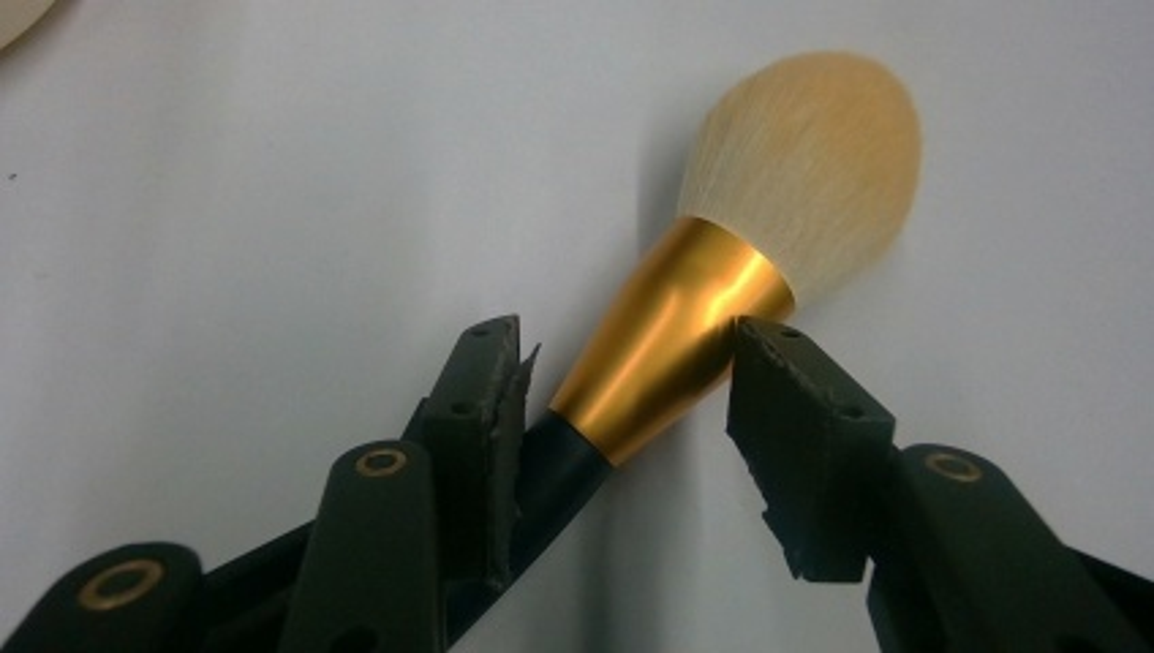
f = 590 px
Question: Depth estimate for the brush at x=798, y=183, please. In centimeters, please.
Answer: about 9.5 centimetres

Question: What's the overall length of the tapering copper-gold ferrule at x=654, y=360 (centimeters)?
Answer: about 4.0 centimetres

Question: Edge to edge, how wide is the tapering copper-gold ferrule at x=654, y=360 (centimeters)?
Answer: about 2.1 centimetres

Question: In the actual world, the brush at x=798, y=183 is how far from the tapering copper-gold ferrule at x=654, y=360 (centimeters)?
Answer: about 3.7 centimetres

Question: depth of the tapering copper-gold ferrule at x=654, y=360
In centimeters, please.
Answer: about 9.3 centimetres

